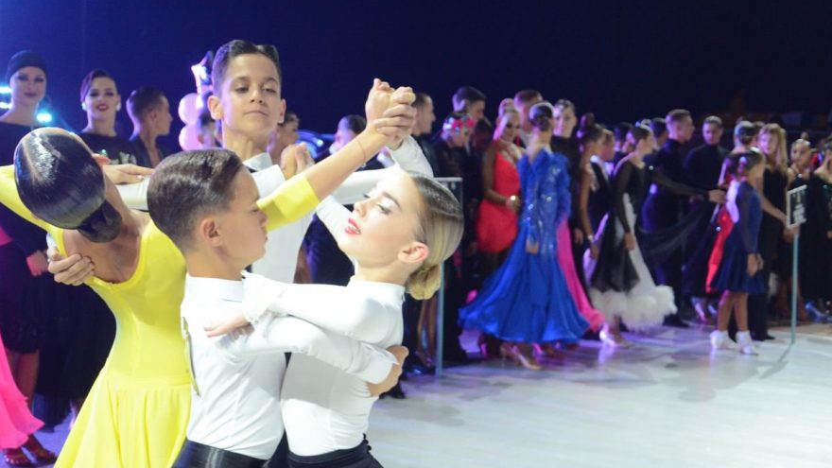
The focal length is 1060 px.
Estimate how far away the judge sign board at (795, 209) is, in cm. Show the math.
Endpoints: (796, 187), (795, 227)
True span ≈ 29.8 cm
Apparent span = √((796 − 795)² + (227 − 187)²) = 40 px
Depth = focal length × true span / apparent span = 1060 × 29.8 / 40 = 789.7 cm
